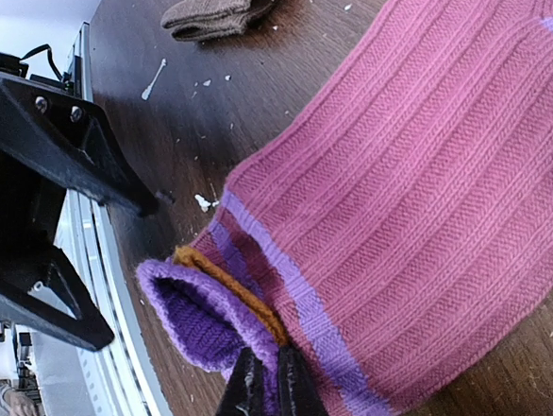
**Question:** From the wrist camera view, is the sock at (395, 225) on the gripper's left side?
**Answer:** No.

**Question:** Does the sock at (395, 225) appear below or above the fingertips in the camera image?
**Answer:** Above.

